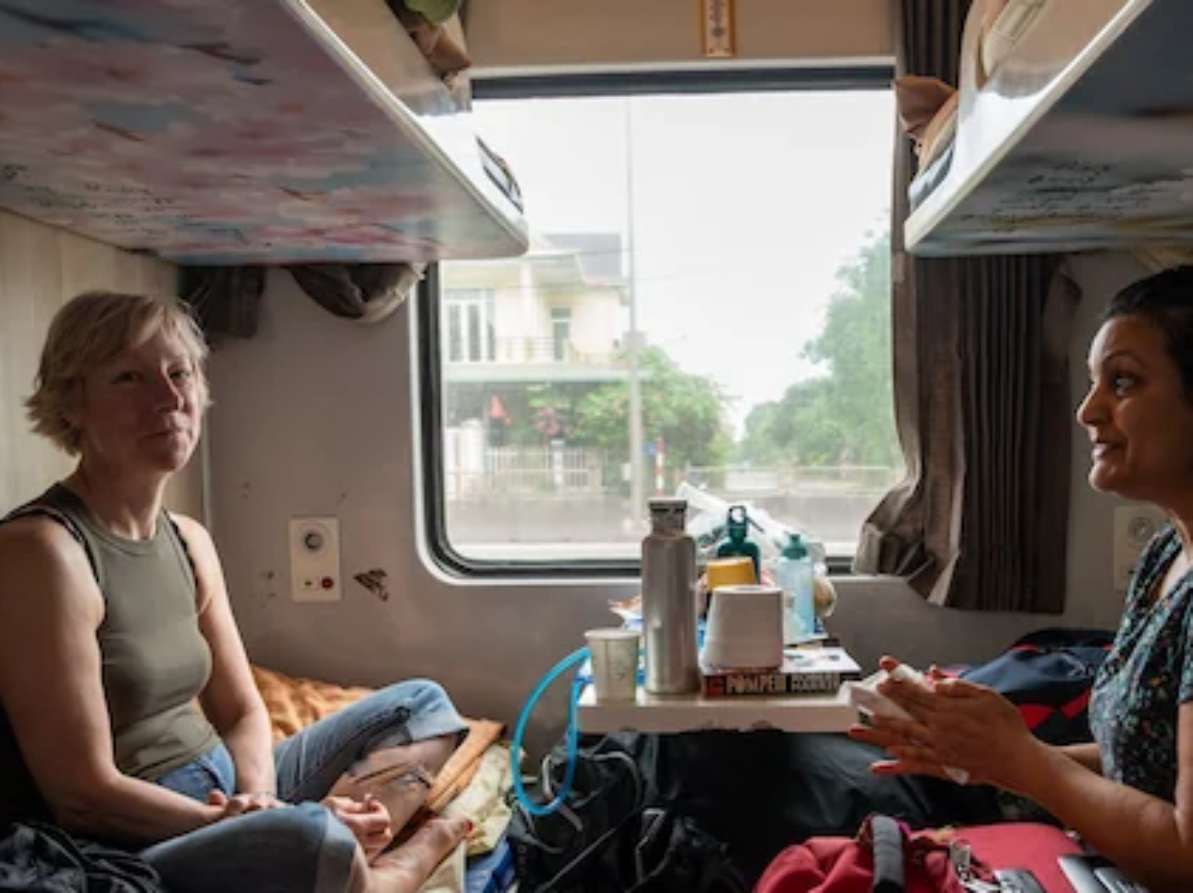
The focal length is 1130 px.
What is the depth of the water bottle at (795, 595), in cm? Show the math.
Edges: (792, 533), (798, 643)
Real size across the view ≈ 22.0 cm
Apparent size = √((798 − 792)² + (643 − 533)²) = 110 px
Distance from the camera = focal length × real size / apparent size = 1130 × 22.0 / 110 = 226.0 cm
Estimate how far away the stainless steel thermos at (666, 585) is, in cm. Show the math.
Edges: (666, 497), (671, 697)
Real size across the view ≈ 32.3 cm
Apparent size = √((671 − 666)² + (697 − 497)²) = 200 px
Distance from the camera = focal length × real size / apparent size = 1130 × 32.3 / 200 = 182.5 cm
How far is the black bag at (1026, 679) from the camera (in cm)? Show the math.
Edges: (958, 673), (1096, 673)
Real size across the view ≈ 26.0 cm
Apparent size = 1096 − 958 = 138 px
Distance from the camera = focal length × real size / apparent size = 1130 × 26.0 / 138 = 212.9 cm
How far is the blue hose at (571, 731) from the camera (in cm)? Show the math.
Edges: (565, 656), (543, 817)
Real size across the view ≈ 32.1 cm
Apparent size = √((565 − 543)² + (817 − 656)²) = 162 px
Distance from the camera = focal length × real size / apparent size = 1130 × 32.1 / 162 = 223.9 cm
